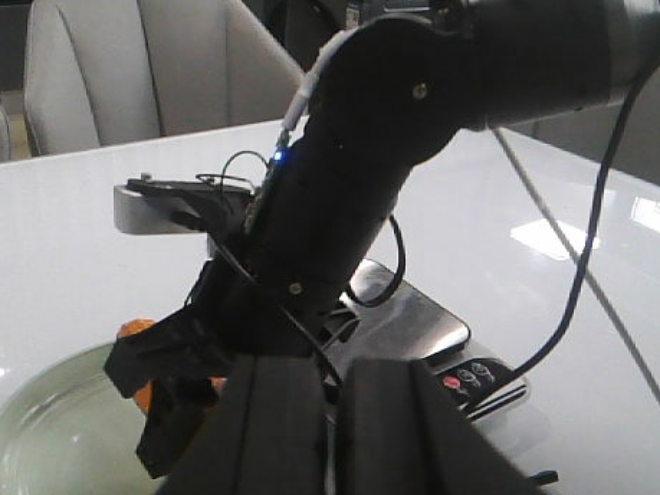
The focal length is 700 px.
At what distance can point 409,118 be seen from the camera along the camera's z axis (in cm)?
28.8

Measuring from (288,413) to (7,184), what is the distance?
827 mm

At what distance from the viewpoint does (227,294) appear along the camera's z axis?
1.084ft

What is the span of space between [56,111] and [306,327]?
0.938 metres

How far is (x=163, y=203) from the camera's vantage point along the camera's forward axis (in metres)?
0.347

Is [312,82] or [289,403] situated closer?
[289,403]

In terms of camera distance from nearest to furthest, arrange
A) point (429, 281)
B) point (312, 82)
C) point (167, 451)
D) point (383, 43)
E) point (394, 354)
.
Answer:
point (383, 43)
point (312, 82)
point (167, 451)
point (394, 354)
point (429, 281)

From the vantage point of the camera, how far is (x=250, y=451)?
85 mm

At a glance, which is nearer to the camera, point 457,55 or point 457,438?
point 457,438

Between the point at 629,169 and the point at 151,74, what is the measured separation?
0.852m

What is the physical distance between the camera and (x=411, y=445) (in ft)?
0.294

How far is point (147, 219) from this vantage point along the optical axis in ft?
1.144

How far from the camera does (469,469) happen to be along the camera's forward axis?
0.078 m

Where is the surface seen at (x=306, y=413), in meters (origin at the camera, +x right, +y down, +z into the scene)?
(-0.003, 0.022, 0.093)

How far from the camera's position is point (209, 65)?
1313mm

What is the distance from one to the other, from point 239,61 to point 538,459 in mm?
1019

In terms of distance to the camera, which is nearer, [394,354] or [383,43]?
[383,43]

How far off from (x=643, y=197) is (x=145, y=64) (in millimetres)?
872

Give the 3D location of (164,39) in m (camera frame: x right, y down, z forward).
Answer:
(-0.301, -0.379, 1.289)

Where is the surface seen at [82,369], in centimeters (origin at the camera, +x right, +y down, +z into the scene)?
(-17.2, 8.4, 49.3)

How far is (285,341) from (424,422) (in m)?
0.246

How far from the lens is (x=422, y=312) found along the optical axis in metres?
0.552

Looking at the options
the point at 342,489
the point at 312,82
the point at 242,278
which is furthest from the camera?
the point at 242,278
